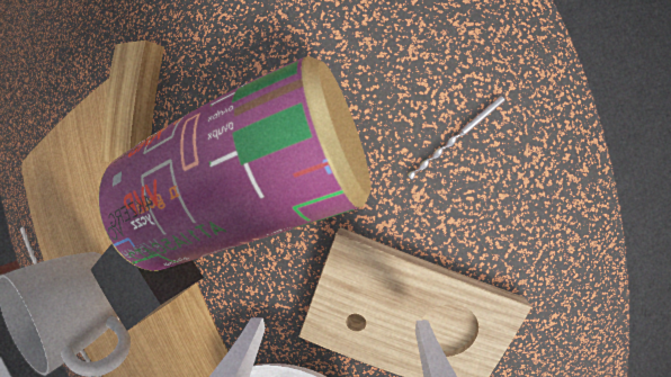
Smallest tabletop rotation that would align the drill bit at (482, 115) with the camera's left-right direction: 41 deg
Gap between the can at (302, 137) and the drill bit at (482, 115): 2.1 centimeters
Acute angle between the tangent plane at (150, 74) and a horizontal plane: 90 deg
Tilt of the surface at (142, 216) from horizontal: 11 deg
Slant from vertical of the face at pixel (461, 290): 90 deg
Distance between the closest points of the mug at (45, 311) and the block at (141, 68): 7.9 centimeters
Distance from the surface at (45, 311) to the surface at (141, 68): 16.1 centimeters
